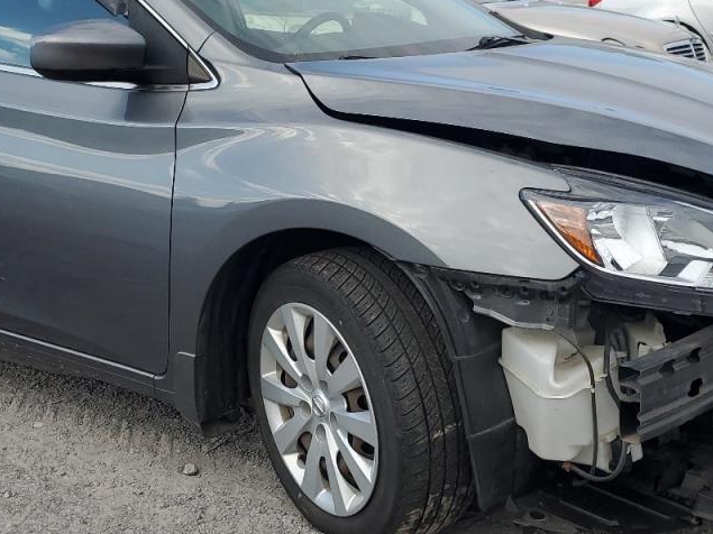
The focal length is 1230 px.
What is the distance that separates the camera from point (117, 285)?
11.1 feet

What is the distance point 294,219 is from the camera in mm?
3019

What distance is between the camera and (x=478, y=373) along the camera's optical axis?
2835mm

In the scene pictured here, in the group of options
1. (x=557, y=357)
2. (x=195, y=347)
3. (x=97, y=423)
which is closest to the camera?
(x=557, y=357)

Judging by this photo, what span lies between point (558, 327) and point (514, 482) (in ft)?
1.50

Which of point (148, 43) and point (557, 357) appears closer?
point (557, 357)

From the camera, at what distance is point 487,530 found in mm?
3343

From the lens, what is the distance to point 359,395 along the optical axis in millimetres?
3009

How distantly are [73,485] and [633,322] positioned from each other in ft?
5.63

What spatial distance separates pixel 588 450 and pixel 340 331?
2.07 feet

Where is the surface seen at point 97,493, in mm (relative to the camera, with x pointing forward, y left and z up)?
(3523, 749, -653)

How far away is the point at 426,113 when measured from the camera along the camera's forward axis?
9.71 feet

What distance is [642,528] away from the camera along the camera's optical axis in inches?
117

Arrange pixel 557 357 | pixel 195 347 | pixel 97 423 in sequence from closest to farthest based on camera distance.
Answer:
1. pixel 557 357
2. pixel 195 347
3. pixel 97 423

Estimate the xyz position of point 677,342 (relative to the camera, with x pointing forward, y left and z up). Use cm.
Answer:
(276, -70, -16)

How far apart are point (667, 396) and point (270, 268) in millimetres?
1090

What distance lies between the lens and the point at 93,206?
337cm

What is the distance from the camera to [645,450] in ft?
9.92

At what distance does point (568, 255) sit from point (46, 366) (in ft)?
5.88

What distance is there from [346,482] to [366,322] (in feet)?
1.49

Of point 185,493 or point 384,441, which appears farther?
point 185,493

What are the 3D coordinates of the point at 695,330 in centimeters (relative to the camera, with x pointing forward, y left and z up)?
(282, -76, -14)

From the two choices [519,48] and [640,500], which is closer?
[640,500]
